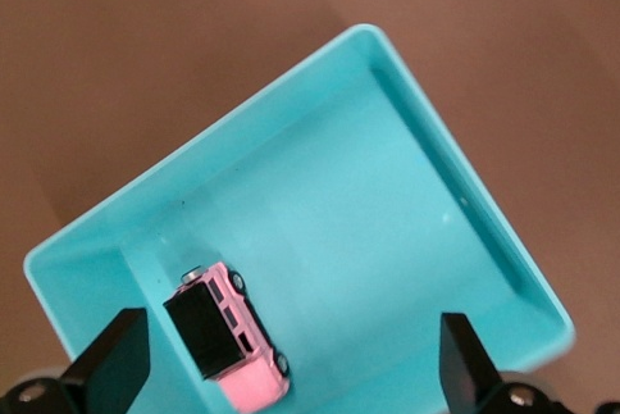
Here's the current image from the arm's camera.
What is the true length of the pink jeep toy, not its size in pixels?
About 12.4 cm.
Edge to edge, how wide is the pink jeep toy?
That'd be about 6.0 cm.
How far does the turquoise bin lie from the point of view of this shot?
It's 39.8 cm away.
